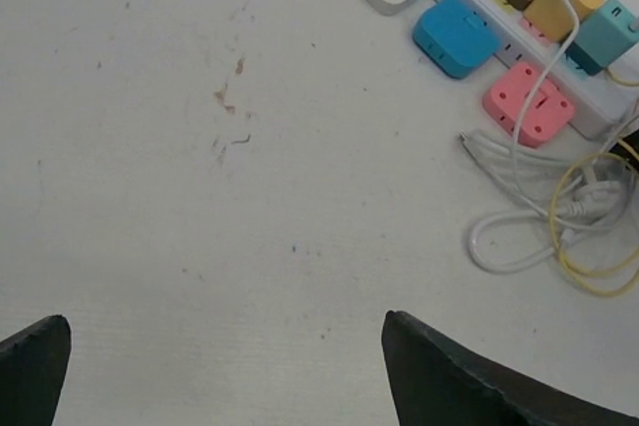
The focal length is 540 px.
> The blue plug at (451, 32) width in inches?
2.5 inches
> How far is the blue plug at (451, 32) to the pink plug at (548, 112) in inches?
4.1 inches
